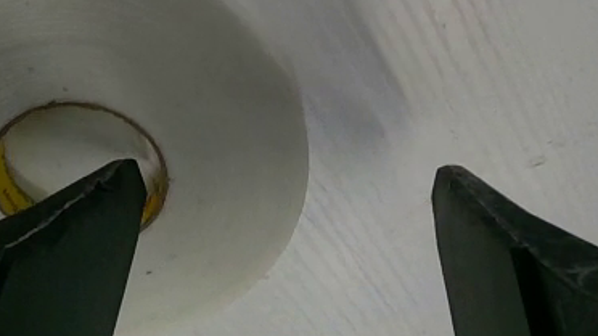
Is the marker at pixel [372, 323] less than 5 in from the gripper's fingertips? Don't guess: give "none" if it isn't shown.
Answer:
none
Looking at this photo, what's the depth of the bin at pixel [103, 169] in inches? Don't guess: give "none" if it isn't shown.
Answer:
none
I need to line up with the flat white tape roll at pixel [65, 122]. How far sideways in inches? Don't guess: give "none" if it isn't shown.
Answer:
I'd say 2.1 in to the left.
